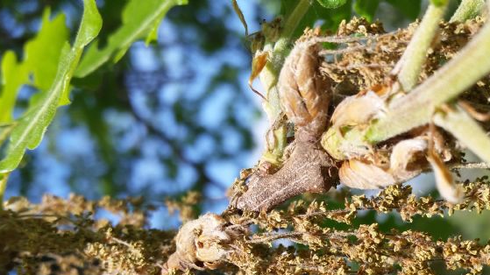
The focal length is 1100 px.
Prompt: please estimate depth for the brown bud at (305, 90)
Report lengths in inches. Roughly is fine. Just the number.
Response: 6

Prompt: So how far is the brown catkin cluster at (364, 254) from the brown bud at (305, 90)? Report lengths in inches. Roughly is fine. Just the number.
Response: 1

Prompt: the depth at point (330, 267)? Report lengths in inches. Roughly is fine. Just the number.
Response: 6

